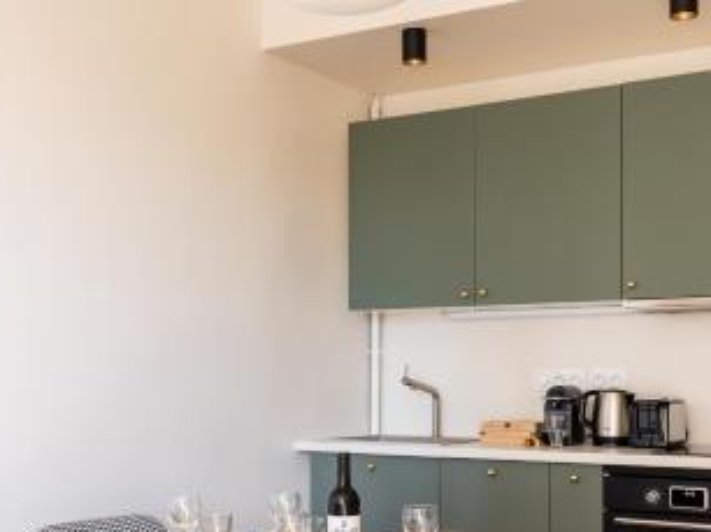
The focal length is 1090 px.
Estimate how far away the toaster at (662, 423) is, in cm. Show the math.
Edges: (631, 423), (688, 423)
Real span ≈ 20.6 cm
Apparent span = 688 − 631 = 57 px
Distance = focal length × real span ÷ apparent span = 1090 × 20.6 ÷ 57 = 393.9 cm
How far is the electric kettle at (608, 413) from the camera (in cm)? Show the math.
Edges: (608, 388), (608, 445)
Real span ≈ 21.2 cm
Apparent span = 445 − 388 = 57 px
Distance = focal length × real span ÷ apparent span = 1090 × 21.2 ÷ 57 = 405.4 cm
